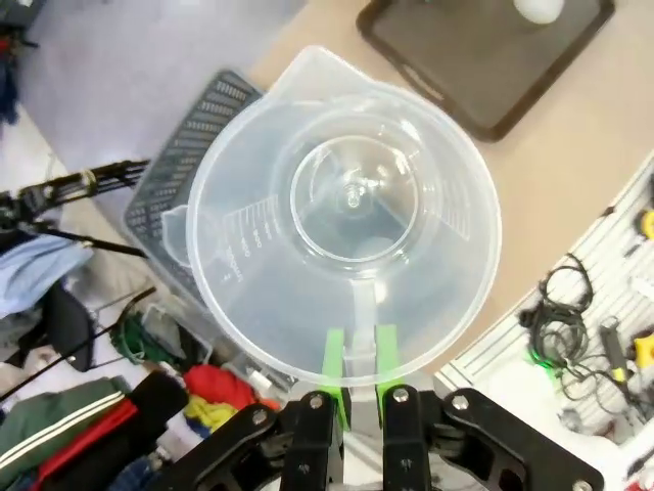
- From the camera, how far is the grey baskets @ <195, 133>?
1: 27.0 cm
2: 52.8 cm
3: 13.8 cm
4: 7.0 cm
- 2
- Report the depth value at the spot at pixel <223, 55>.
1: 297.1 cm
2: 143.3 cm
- 2
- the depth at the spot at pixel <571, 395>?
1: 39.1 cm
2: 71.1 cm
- 2
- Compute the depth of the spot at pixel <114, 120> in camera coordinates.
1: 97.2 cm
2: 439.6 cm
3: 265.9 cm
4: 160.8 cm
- 4
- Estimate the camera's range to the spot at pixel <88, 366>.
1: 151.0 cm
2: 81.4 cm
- 1
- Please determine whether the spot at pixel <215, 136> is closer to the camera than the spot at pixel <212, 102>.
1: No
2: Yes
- 1
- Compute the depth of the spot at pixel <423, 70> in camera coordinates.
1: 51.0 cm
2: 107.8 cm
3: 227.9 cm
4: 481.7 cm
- 1
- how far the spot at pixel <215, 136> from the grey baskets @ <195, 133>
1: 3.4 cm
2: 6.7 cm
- 2
